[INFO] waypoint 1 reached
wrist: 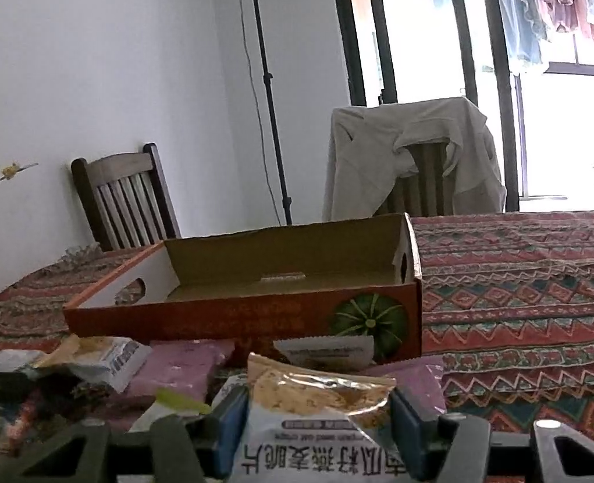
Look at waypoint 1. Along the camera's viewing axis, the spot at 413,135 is 1.229 m out.
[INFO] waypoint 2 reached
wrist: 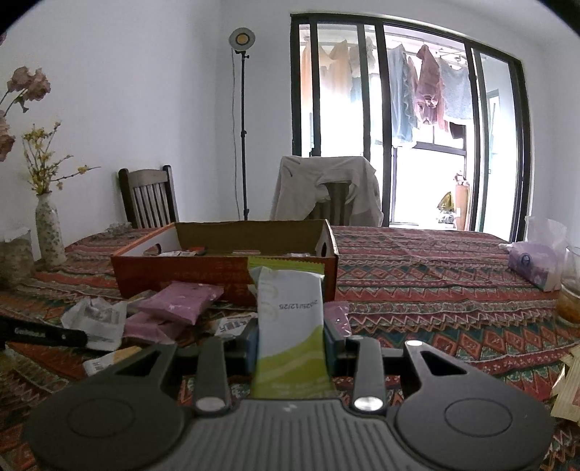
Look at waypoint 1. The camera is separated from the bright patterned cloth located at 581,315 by 0.339 m.
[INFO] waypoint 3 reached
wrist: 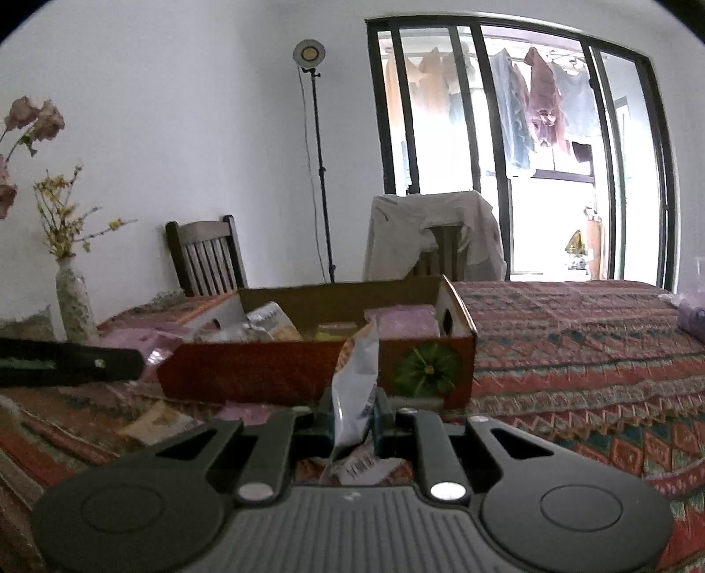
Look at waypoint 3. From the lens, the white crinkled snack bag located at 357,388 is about 0.123 m away.
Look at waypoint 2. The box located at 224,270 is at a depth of 0.329 m.
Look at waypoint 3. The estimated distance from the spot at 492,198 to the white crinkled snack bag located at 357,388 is 2.180 m.
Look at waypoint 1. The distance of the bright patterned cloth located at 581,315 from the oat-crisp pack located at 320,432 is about 0.348 m.
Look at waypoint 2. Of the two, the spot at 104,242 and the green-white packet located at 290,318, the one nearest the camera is the green-white packet located at 290,318.
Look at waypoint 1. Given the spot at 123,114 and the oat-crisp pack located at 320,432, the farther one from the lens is the spot at 123,114.
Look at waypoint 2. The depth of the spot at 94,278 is 0.432 m.
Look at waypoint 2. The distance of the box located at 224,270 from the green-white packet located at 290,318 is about 0.229 m.
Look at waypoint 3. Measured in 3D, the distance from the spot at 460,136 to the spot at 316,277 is 1.354 m.
